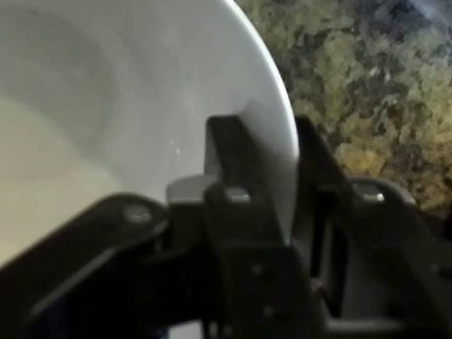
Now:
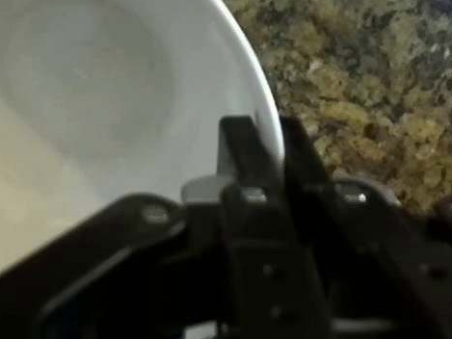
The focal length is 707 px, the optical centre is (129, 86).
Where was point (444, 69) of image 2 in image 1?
[385, 96]
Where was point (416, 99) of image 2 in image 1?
[354, 128]
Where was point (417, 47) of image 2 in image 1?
[355, 70]
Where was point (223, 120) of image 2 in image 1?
moved
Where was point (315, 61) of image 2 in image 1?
hidden
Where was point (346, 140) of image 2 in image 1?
hidden
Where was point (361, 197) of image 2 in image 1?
on the gripper
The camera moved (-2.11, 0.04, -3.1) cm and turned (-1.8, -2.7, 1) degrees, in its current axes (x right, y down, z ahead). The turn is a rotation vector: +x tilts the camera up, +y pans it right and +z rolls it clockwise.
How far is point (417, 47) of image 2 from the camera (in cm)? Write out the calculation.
Same point in image 1: (355, 70)
Lens distortion: small
With the camera's turn undone = (355, 70) rotated by (1.8, 2.7, -1) degrees = (392, 43)
Shift in x = 392 - 417 = -25 px
Pixels from centre = 392 - 129 = 263 px
Depth = (focal length * move right - pixels from centre * move ahead) / shift = (707 * (-2.11) - 263 * (-3.1)) / (-25) = (-1491.77 - (-815.3)) / (-25) = -676.47 / (-25) = 27.1 cm
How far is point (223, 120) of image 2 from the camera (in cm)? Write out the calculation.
Same point in image 1: it moved, so can't triangulate
Depth by eye: about 16.3 cm
